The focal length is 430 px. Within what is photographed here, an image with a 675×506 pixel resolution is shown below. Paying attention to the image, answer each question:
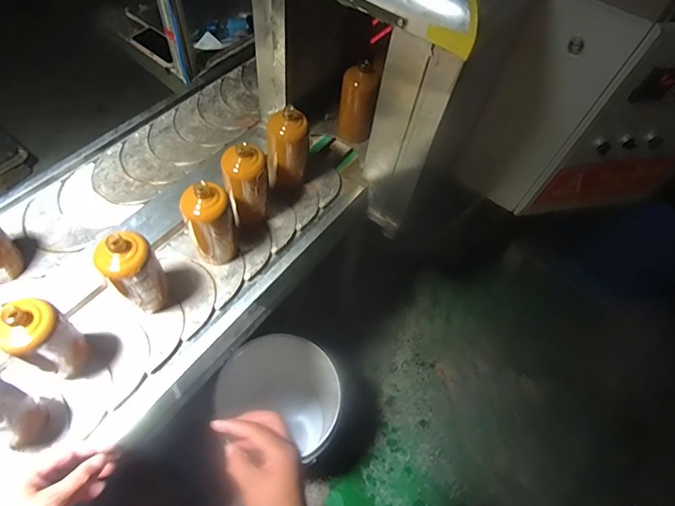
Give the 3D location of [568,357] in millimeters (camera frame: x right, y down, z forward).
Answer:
(763, 346, 1424)

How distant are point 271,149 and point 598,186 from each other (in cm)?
78.3

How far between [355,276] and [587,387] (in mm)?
812

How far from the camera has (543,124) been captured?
88.3 cm

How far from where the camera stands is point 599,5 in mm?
696

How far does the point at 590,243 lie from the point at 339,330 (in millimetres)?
899

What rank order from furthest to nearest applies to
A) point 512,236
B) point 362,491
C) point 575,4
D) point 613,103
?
point 512,236, point 362,491, point 613,103, point 575,4

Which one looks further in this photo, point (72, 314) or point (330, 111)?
point (330, 111)

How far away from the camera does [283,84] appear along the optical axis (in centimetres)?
88.3

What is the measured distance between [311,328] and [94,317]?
678 mm

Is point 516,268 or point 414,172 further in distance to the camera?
point 516,268

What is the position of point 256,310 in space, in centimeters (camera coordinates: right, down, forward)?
(-15.3, 10.8, 80.5)

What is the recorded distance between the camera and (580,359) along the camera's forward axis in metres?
1.41

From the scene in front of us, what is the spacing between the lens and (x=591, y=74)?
77.0 cm

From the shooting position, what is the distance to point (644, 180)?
105.0 cm

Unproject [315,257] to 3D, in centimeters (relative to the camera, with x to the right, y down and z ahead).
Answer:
(-4.9, 1.0, 92.4)

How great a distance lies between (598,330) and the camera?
1.41m

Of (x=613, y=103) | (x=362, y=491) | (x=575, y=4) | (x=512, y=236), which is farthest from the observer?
(x=512, y=236)

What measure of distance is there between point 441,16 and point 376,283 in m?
0.90

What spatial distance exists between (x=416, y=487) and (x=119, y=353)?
0.94 m

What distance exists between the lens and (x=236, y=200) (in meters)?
0.81

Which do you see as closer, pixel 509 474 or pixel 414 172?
pixel 414 172

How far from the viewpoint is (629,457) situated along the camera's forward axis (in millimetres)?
1227
